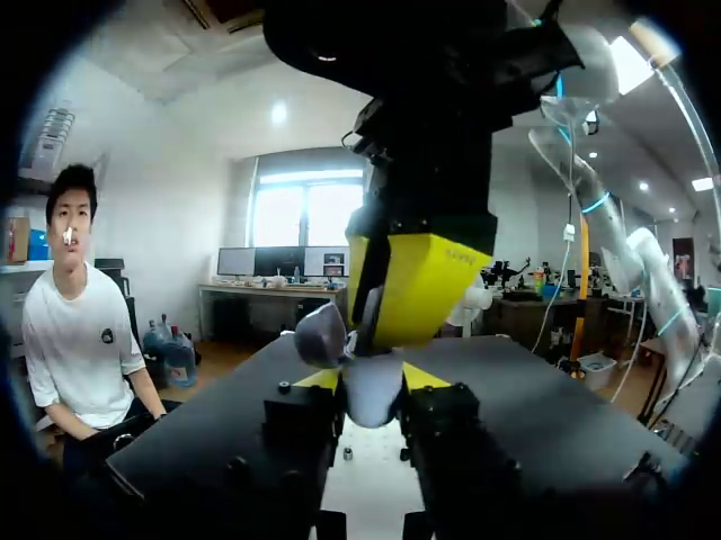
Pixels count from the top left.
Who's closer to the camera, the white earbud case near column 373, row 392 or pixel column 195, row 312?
white earbud case near column 373, row 392
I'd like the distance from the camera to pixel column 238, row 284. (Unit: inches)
90.0
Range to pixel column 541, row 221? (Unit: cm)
253.7
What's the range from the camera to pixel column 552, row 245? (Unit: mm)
2511
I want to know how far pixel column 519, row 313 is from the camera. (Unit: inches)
51.0
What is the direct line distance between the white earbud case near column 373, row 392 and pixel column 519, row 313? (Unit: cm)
155.1
